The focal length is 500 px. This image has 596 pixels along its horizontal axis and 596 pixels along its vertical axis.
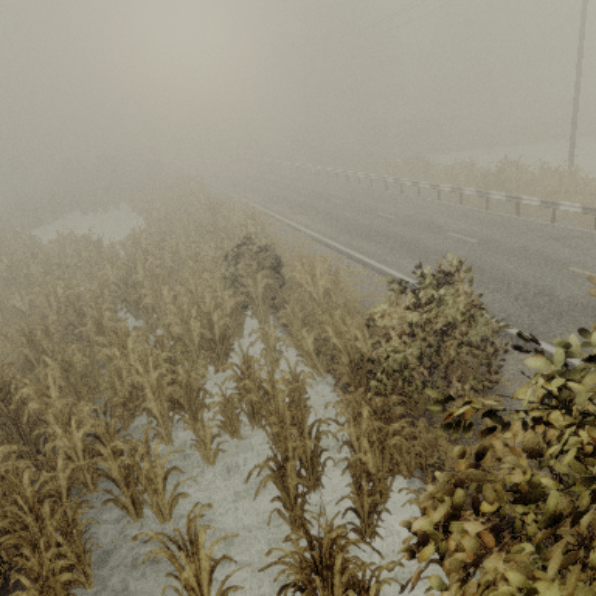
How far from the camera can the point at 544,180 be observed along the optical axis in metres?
21.1

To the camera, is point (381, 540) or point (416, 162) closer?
point (381, 540)

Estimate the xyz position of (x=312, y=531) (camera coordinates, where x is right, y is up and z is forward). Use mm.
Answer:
(225, -3338, 6854)

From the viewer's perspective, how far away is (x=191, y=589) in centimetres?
526

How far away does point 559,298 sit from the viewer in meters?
11.4

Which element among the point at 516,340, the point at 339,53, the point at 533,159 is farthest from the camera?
the point at 339,53

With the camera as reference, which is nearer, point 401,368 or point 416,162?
point 401,368

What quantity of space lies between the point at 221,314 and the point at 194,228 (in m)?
10.3

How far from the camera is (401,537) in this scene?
649 centimetres

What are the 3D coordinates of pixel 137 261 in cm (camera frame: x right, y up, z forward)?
(-498, 108, 1635)

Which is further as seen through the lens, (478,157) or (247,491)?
(478,157)

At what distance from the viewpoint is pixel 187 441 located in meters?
9.43

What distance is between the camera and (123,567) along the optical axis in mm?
6789

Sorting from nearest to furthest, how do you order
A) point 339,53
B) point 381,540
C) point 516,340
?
point 381,540, point 516,340, point 339,53

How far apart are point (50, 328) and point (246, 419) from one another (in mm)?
5389

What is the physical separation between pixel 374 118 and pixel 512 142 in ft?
64.2

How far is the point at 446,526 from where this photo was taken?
4017 millimetres

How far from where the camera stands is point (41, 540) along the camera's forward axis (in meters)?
5.93
